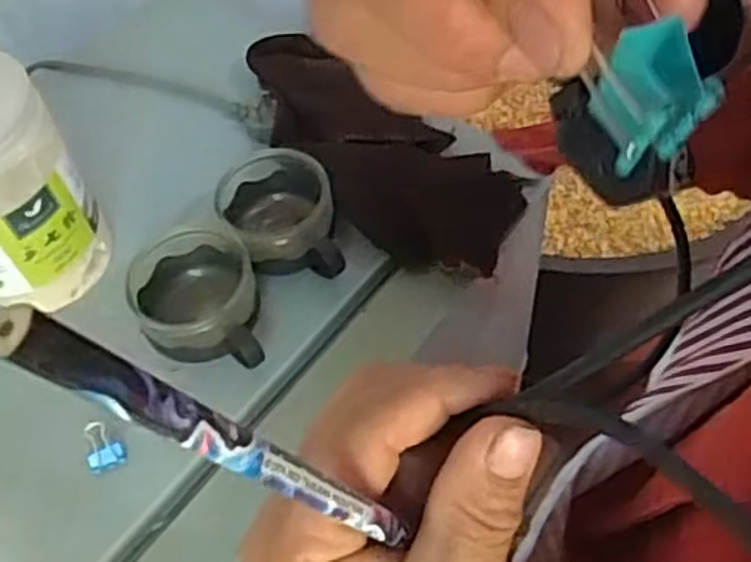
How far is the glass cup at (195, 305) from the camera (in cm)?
51.0
